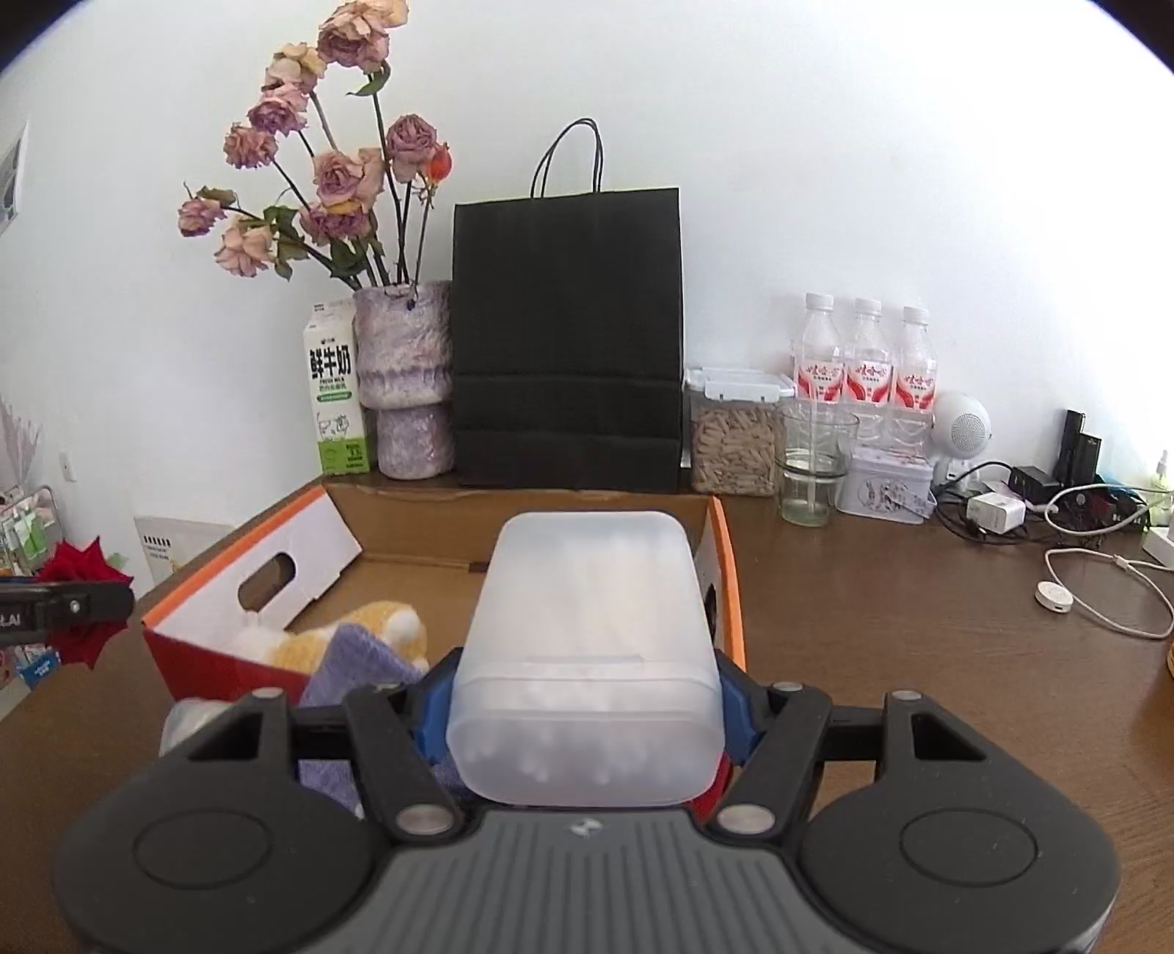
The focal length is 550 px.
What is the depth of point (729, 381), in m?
0.54
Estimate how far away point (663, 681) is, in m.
0.10
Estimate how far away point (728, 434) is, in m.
0.55
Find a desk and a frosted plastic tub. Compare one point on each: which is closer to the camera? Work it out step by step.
Desk: pixel (918, 624), depth ~ 35.0 cm
Frosted plastic tub: pixel (588, 646), depth ~ 11.3 cm
Comparison: 11.3 < 35.0
Answer: frosted plastic tub
